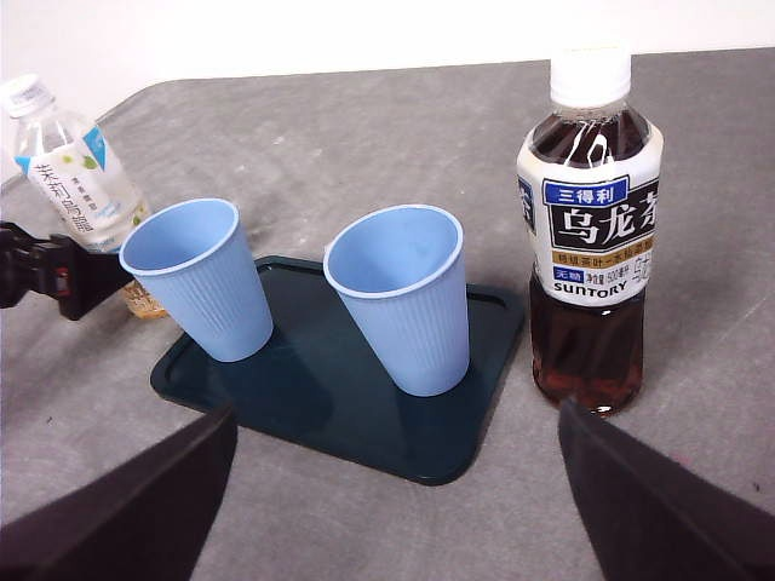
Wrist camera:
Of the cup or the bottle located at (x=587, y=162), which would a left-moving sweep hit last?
The cup.

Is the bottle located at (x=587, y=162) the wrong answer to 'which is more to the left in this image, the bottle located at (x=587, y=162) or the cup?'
Yes.

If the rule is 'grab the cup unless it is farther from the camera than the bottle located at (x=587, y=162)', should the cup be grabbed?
No.

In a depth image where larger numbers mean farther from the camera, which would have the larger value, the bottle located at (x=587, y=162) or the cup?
The cup.

